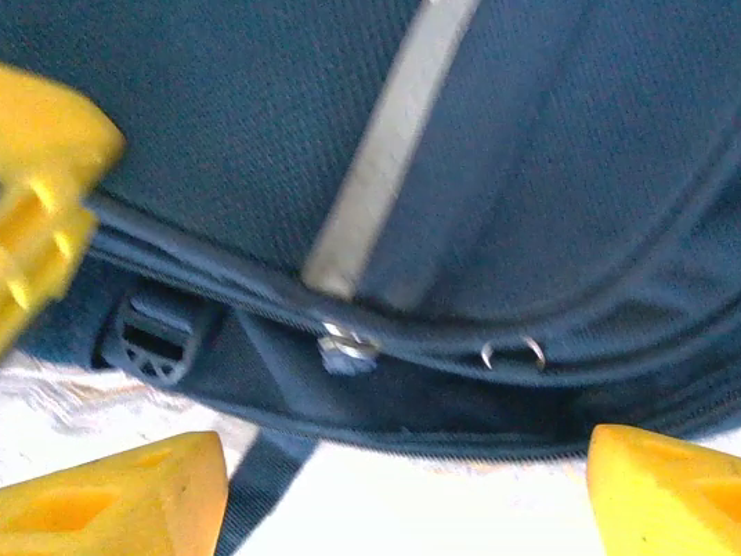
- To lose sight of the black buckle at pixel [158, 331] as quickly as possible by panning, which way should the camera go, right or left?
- right
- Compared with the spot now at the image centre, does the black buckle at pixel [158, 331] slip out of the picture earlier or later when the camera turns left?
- later
